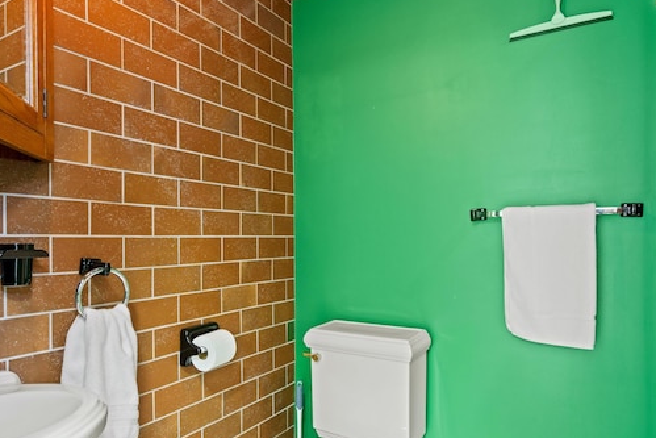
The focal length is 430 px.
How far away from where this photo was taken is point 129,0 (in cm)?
145

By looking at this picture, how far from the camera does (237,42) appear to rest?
188cm

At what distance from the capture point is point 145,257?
145cm

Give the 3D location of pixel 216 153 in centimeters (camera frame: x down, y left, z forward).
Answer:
(-26, 45, 175)

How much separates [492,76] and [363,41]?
2.03ft

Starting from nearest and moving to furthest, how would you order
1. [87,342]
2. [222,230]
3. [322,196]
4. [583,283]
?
[87,342] → [583,283] → [222,230] → [322,196]

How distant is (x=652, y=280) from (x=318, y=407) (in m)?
1.34

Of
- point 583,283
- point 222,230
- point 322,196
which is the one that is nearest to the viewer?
point 583,283

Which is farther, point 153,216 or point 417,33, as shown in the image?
point 417,33

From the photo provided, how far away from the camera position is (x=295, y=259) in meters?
2.18

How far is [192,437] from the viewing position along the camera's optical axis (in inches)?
62.0

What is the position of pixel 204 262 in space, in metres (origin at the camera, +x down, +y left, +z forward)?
(0.17, 0.48, 1.67)

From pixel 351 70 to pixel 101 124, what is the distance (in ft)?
3.70

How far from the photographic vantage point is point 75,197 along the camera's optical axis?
4.18 ft

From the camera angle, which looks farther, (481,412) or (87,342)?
(481,412)

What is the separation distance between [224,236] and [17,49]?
907 mm

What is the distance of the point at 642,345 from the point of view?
1416mm

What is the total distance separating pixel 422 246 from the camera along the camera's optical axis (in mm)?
1825

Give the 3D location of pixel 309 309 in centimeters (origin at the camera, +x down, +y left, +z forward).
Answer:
(46, 9, 212)

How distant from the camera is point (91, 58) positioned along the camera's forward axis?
1337 millimetres

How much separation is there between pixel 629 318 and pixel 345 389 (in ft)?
3.53

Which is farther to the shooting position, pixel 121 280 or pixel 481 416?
pixel 481 416

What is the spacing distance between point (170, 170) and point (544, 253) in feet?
4.50
